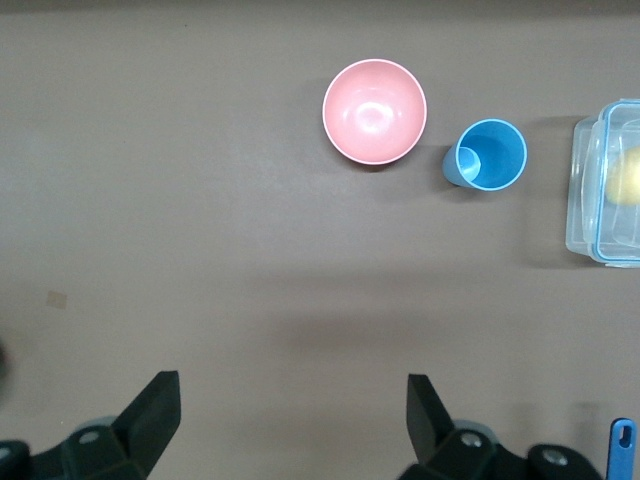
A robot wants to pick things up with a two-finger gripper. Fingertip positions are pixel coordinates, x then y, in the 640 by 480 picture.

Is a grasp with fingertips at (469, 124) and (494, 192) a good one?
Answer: Yes

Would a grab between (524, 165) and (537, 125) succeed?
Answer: No

